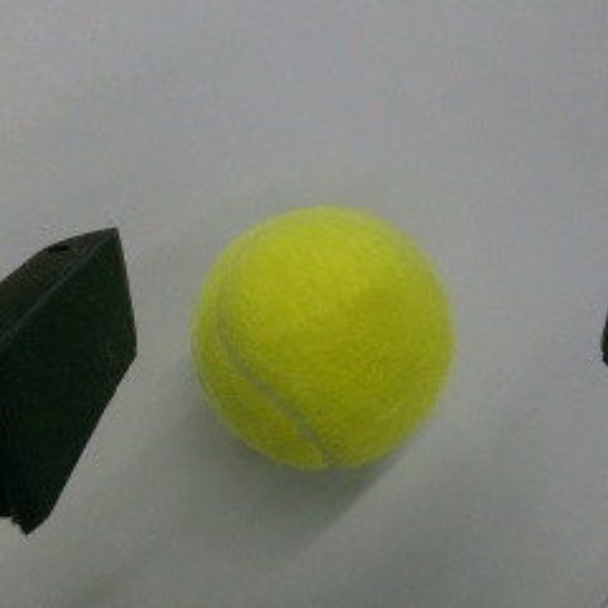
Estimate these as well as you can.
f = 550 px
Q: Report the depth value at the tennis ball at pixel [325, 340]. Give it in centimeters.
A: In this image, the depth of the tennis ball at pixel [325, 340] is roughly 11.4 centimeters.
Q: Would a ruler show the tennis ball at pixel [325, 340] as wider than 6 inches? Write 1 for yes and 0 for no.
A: 0
